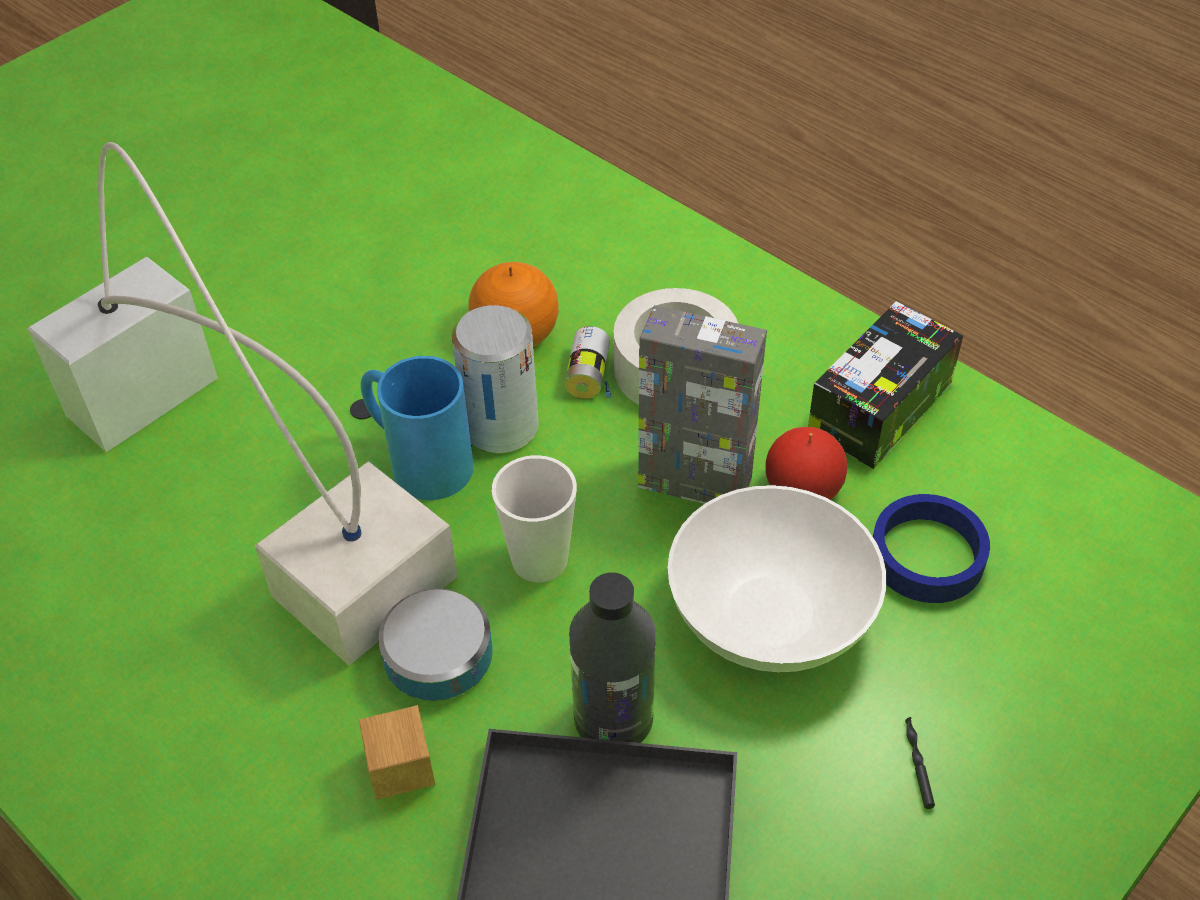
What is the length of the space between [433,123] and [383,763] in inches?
31.27

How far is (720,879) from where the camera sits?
3.263 feet

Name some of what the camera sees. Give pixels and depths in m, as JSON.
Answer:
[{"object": "box", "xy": [698, 404], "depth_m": 1.122}]

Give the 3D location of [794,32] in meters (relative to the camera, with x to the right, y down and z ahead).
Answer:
(0.381, -0.819, 2.818)

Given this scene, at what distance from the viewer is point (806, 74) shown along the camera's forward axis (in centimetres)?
272.7

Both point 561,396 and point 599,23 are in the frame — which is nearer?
point 561,396

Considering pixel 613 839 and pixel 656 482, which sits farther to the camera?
pixel 656 482

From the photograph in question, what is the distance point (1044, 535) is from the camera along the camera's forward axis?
1.186 metres

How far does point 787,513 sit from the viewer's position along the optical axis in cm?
115.8

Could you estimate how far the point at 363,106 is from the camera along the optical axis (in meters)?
1.581

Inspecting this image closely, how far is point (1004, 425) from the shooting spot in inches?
49.80

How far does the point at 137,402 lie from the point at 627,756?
0.538 meters

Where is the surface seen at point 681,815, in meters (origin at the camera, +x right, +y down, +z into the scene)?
(0.058, 0.261, 1.026)

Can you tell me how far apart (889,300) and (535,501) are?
1.308 metres

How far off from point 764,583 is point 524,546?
7.75 inches

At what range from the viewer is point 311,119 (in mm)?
1567

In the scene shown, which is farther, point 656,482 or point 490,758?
point 656,482

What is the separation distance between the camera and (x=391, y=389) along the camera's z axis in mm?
1190
